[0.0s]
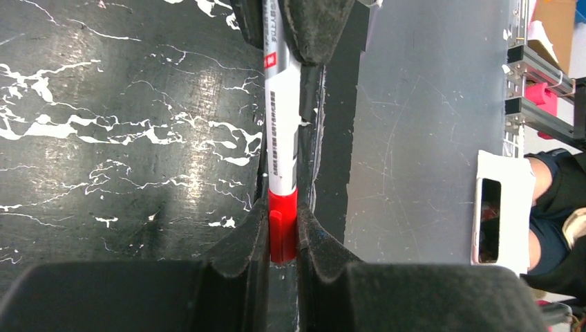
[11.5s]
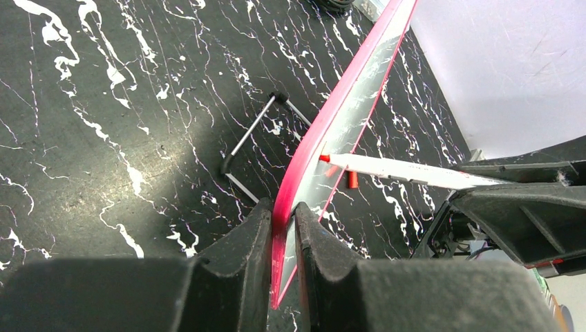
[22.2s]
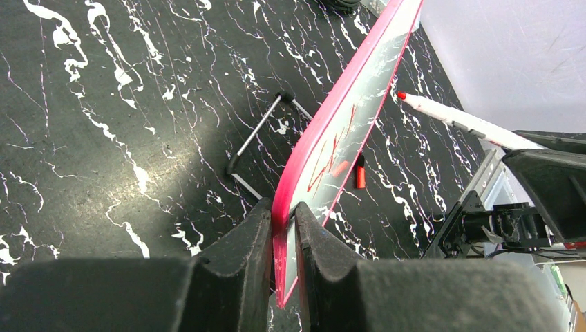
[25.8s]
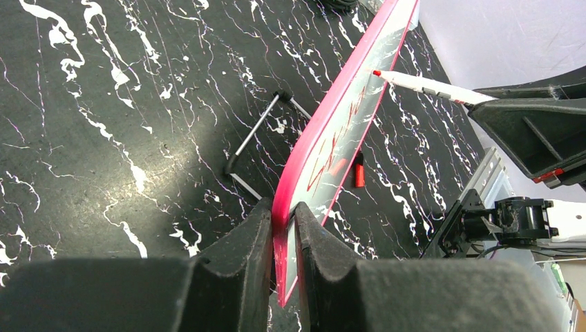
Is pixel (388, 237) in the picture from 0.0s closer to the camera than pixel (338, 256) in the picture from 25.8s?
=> no
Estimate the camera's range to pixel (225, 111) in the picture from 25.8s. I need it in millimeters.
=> roughly 369 mm
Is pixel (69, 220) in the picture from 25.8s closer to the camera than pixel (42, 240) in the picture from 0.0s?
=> no
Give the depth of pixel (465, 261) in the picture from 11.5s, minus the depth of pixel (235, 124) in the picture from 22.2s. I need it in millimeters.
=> -339 mm
